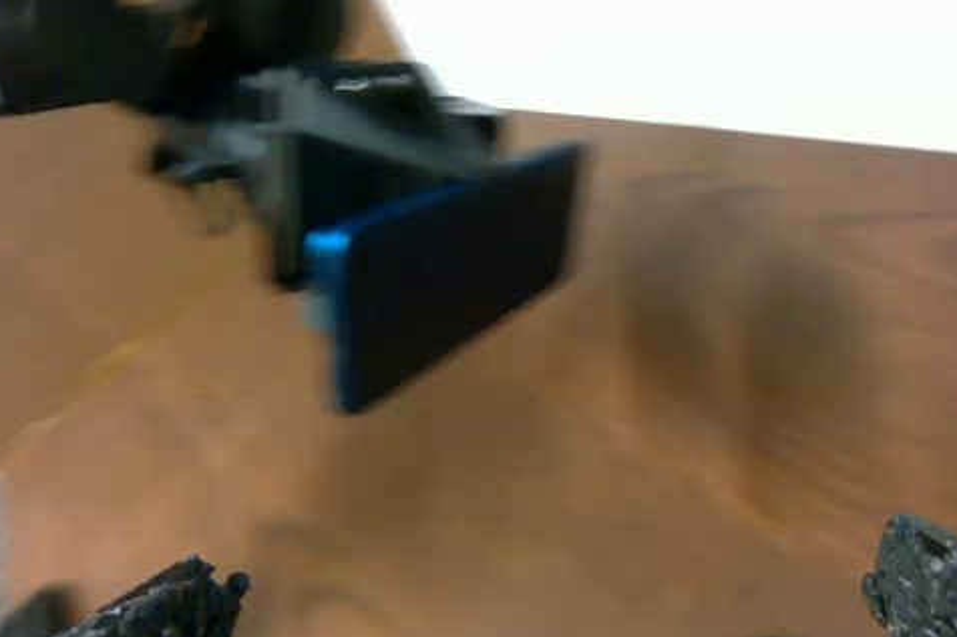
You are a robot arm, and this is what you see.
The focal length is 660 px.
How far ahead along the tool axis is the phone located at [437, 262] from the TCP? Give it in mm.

The fingertips would draw even with the phone located at [437, 262] after a forward move of 172 mm.

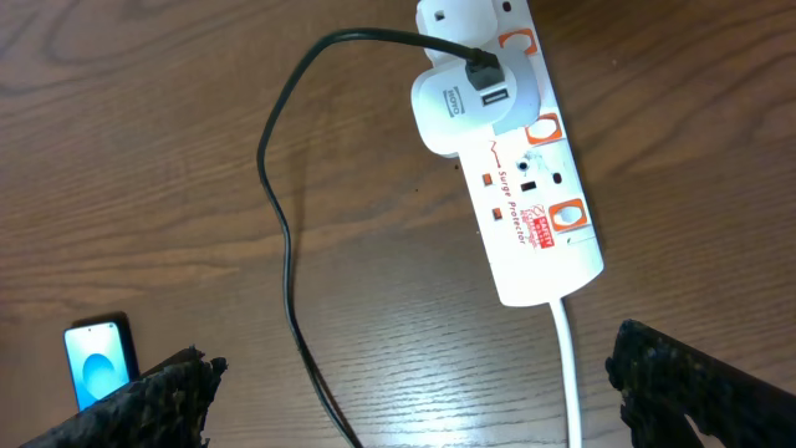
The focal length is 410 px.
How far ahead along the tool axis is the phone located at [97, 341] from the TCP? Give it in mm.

The fingertips would draw even with the phone located at [97, 341] after a forward move of 217 mm.

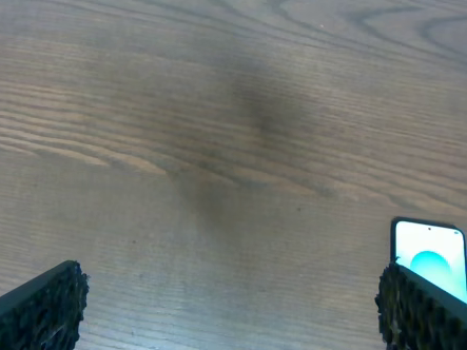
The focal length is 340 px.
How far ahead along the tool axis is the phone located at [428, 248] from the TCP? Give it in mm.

The fingertips would draw even with the phone located at [428, 248] after a forward move of 203 mm.

